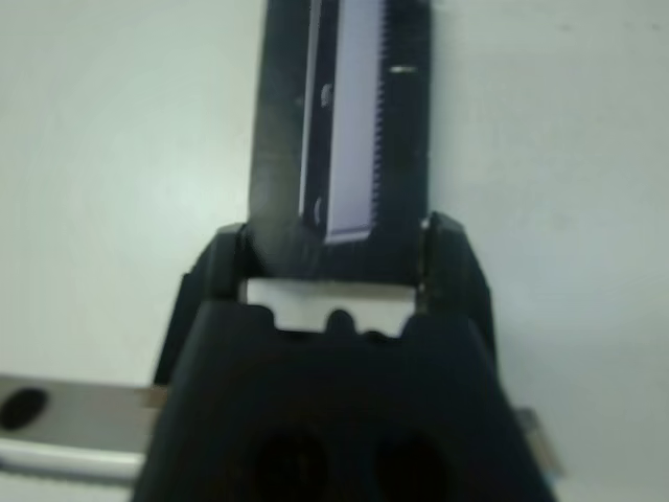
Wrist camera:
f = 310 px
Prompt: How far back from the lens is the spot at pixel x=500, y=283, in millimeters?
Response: 116 mm

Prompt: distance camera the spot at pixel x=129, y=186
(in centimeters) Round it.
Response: 14 cm

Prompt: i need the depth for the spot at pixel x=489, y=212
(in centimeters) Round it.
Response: 12 cm

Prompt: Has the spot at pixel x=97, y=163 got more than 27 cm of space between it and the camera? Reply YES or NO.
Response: NO

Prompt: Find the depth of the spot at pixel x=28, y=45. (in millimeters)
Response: 150 mm

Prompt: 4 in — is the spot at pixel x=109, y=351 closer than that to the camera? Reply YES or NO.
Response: NO

